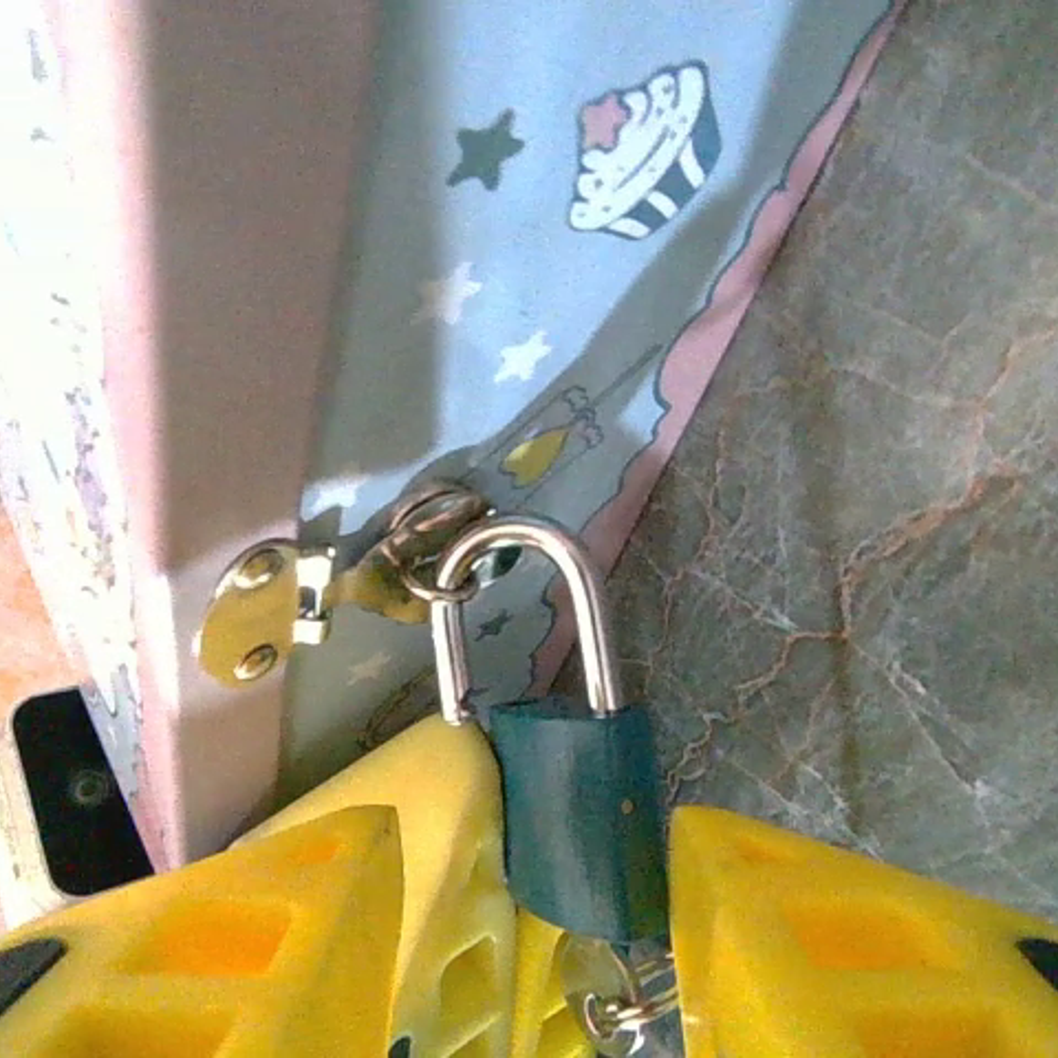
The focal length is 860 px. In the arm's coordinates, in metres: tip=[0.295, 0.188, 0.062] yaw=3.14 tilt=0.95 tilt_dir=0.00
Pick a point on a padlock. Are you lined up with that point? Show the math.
Padlock: pixel (563, 805)
Spot straight below the gripper: (597, 812)
Gap right in the image ≈ -0.004 m
Gap up in the image ≈ -0.001 m
Image right, in the arm's axes = (cos(yaw), sin(yaw)) = (cos(3.14), sin(3.14)) = (-1.000, 0.002)
Image up, in the arm's axes = (-sin(yaw), cos(yaw)) = (-0.002, -1.000)
Move = gap right × image right + gap up × image up = -0.004 × (-1.000, 0.002) + (-0.001) × (-0.002, -1.000) = (0.004, 0.001) m
Goal = tip + move = (0.295, 0.188) + (0.004, 0.001) = (0.299, 0.189) m
Length of the move = √(0.004² + 0.001²) = 0.004 m
Lined up (within 0.02 m)? 0.004 < 0.02, so yes
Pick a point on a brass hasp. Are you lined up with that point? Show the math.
Brass hasp: pixel (272, 607)
Spot straight below the gripper: (597, 812)
Gap right in the image ≈ -0.025 m
Gap up in the image ≈ 0.024 m
Image right, in the arm's axes = (cos(yaw), sin(yaw)) = (cos(3.14), sin(3.14)) = (-1.000, 0.002)
Image up, in the arm's axes = (-sin(yaw), cos(yaw)) = (-0.002, -1.000)
Move = gap right × image right + gap up × image up = -0.025 × (-1.000, 0.002) + 0.024 × (-0.002, -1.000) = (0.025, -0.024) m
Goal = tip + move = (0.295, 0.188) + (0.025, -0.024) = (0.320, 0.164) m
Length of the move = √(0.025² + (-0.024)²) = 0.035 m
Lined up (within 0.02 m)? 0.035 ≥ 0.02, so no
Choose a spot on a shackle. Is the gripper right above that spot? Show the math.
Shackle: pixel (521, 530)
Spot straight below the gripper: (597, 812)
Gap right in the image ≈ -0.016 m
Gap up in the image ≈ 0.029 m
Image right, in the arm's axes = (cos(yaw), sin(yaw)) = (cos(3.14), sin(3.14)) = (-1.000, 0.002)
Image up, in the arm's axes = (-sin(yaw), cos(yaw)) = (-0.002, -1.000)
Move = gap right × image right + gap up × image up = -0.016 × (-1.000, 0.002) + 0.029 × (-0.002, -1.000) = (0.016, -0.029) m
Goal = tip + move = (0.295, 0.188) + (0.016, -0.029) = (0.311, 0.159) m
Length of the move = √(0.016² + (-0.029)²) = 0.033 m
Lined up (within 0.02 m)? 0.033 ≥ 0.02, so no
